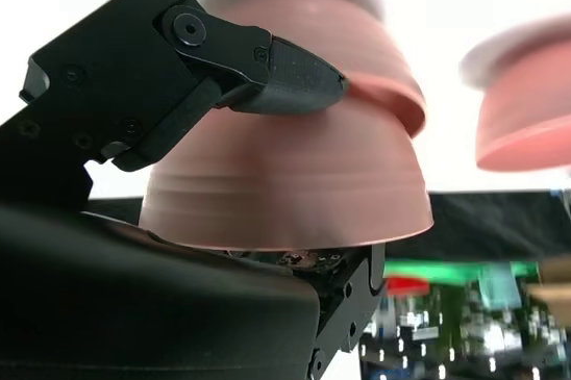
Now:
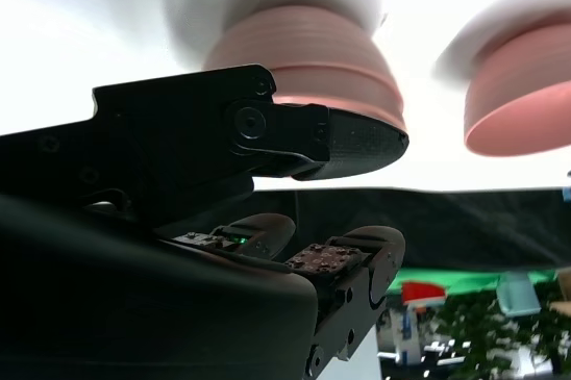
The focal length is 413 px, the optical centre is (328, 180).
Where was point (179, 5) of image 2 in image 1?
hidden
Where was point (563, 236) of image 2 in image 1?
[547, 231]
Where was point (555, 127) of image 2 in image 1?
[568, 145]
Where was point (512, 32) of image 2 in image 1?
[532, 43]
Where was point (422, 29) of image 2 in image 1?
[437, 38]
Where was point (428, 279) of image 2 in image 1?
[413, 271]
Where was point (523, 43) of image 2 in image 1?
[546, 58]
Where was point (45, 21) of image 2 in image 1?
out of view
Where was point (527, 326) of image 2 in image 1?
hidden
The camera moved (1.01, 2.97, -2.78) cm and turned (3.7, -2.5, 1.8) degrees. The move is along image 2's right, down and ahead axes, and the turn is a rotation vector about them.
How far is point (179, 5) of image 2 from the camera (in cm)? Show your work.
Same point in image 1: hidden, so can't triangulate
Depth ≈ 22.1 cm
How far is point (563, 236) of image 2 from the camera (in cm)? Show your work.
Same point in image 1: (547, 231)
Lens distortion: small
Without the rotation = (547, 231) rotated by (-3.7, 2.5, -1.8) degrees = (575, 252)
Disparity in y = 252 - 236 = 16 px
Pixels from centre = 252 - 180 = 72 px
Depth = (focal length × move down - pixels from centre × move ahead) / disparity = (413 × 2.97 - 72 × (-2.78)) / 16 = (1226.61 - (-200.16)) / 16 = 1426.77 / 16 = 89.2 cm
